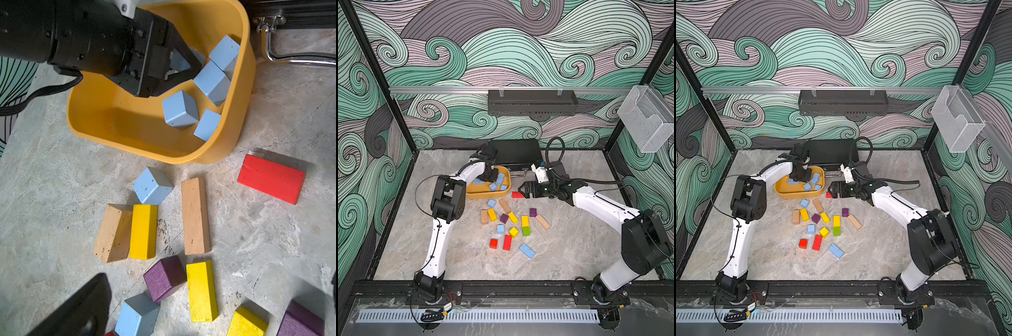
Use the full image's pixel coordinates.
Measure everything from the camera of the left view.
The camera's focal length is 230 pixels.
Q: Work out which of the blue cube at column 152, row 185 and the flat red wooden block at column 269, row 179 is closer to the camera.
A: the flat red wooden block
Q: Does the mustard-yellow plastic tray at column 247, row 62 fall at a range of less than 40cm from the camera?
A: yes
Q: Find which of the small matte sky-blue building blocks at column 213, row 82 and pixel column 68, row 254 lies farther from the camera.
A: pixel column 68, row 254
Q: Need the farther of pixel column 23, row 165 and pixel column 253, row 122 from the camera.
A: pixel column 23, row 165
